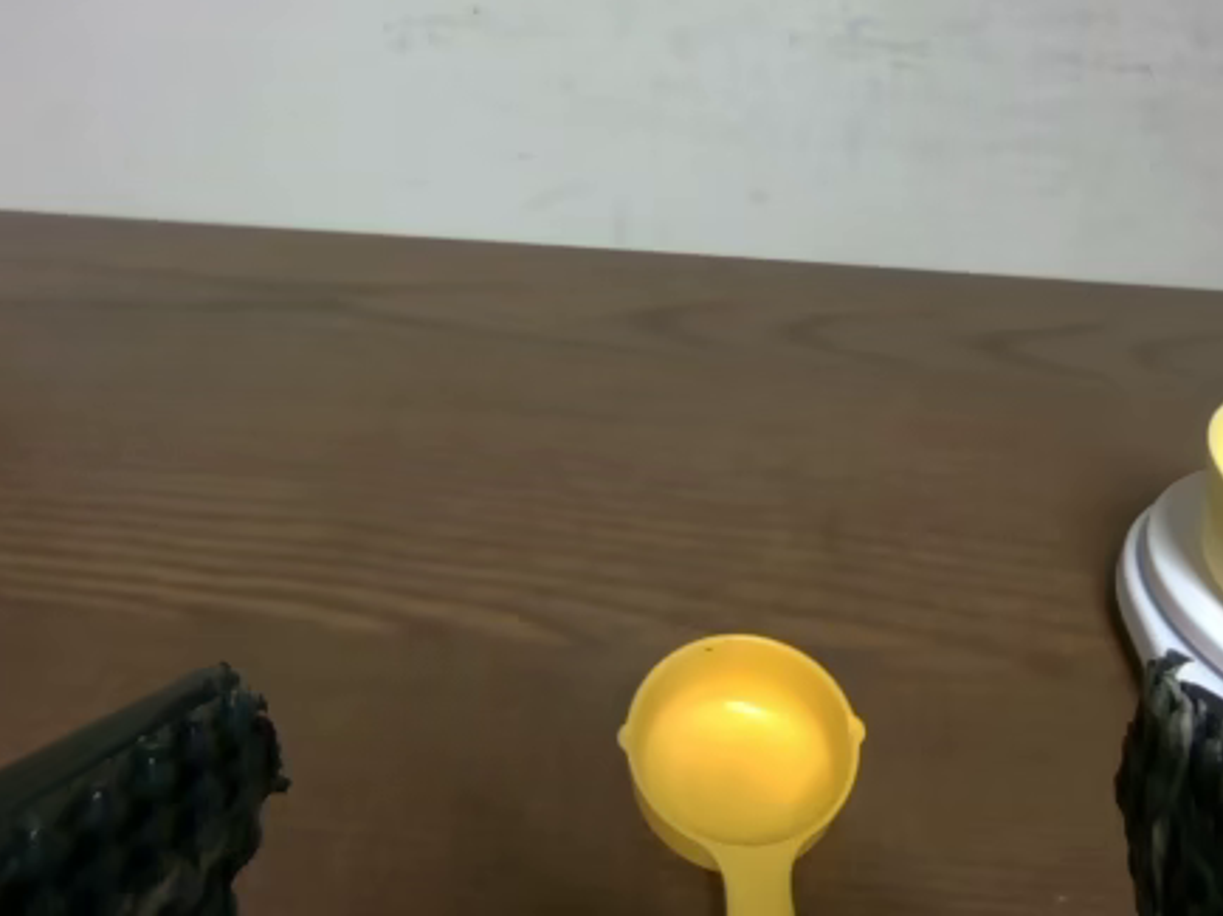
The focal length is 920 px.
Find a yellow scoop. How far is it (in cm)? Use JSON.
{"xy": [739, 737], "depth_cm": 27.5}
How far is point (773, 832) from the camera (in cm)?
25.1
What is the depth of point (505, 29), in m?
0.55
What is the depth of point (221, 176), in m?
0.60
